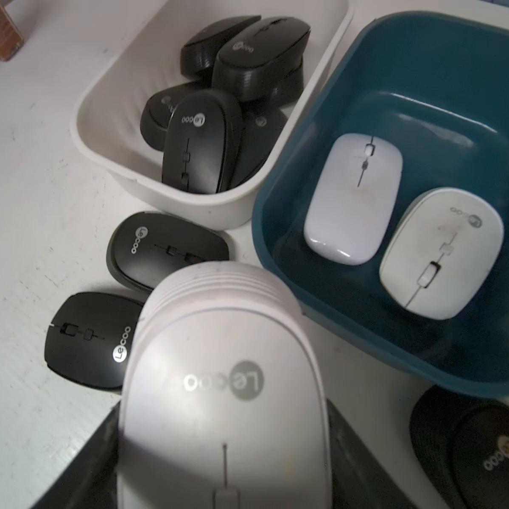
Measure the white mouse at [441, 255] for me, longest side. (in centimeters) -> approx. 8.9 centimeters
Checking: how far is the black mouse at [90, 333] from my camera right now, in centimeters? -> approx. 19.4 centimeters
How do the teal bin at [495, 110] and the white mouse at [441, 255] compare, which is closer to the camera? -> the white mouse
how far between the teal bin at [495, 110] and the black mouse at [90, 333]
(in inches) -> approx. 13.9 inches
